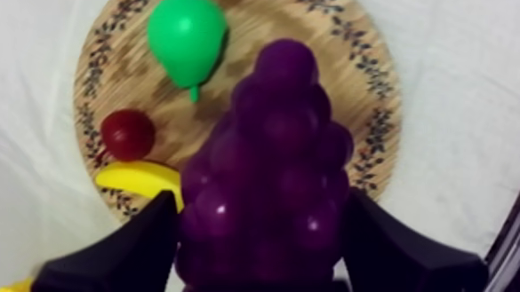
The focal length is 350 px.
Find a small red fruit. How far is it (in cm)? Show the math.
Pixel: (128, 133)
Edges: (122, 109), (135, 160)
Size in pixels = √((135 − 122)² + (160 − 109)²) = 53 px
Physical size ≈ 4.9 cm
Distance from the camera = focal length × physical size ÷ size in pixels = 350 × 4.9 ÷ 53 = 32.4 cm
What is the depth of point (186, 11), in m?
0.247
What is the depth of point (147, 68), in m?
0.325
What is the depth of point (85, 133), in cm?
34.3
